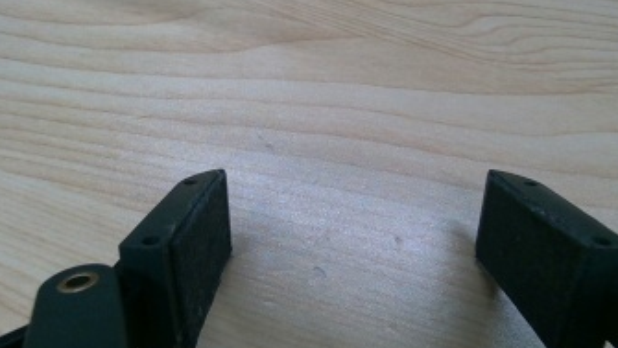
- How far does the camera sit from the surface at column 546, row 301?
- Depth: 70 mm.
- Along the viewing direction, how far away is the surface at column 430, row 113?
- About 133 mm.
- camera to the surface at column 115, row 139 distance pls
- The camera is 130 mm from the surface at column 115, row 139.
- From where this photo was taken, how far away is the surface at column 277, row 98?
- Roughly 137 mm.
- What depth would a depth sensor at the camera report for the surface at column 165, row 74?
- Maybe 142 mm.
